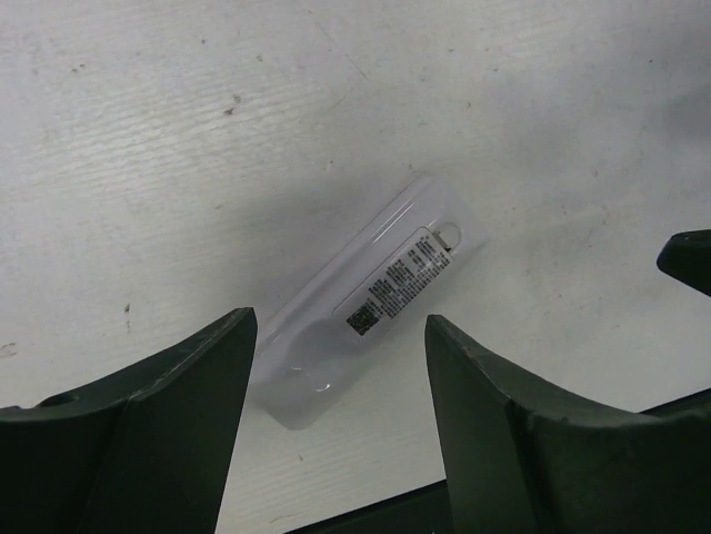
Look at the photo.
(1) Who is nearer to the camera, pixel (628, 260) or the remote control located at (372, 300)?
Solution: The remote control located at (372, 300).
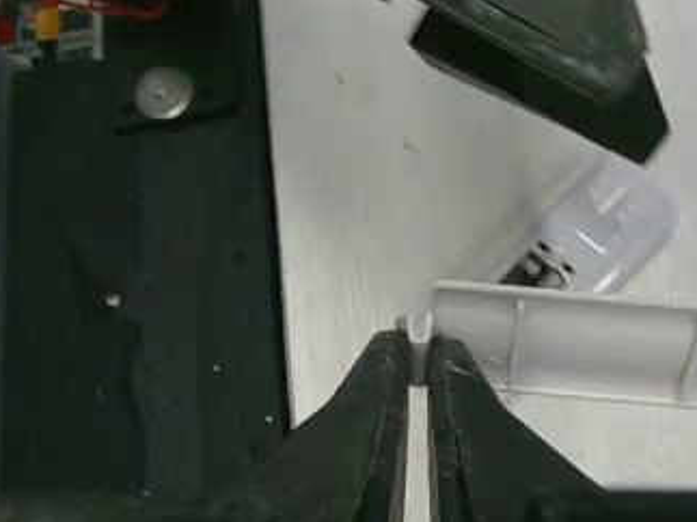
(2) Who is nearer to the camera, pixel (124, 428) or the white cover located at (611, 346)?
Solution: The white cover located at (611, 346).
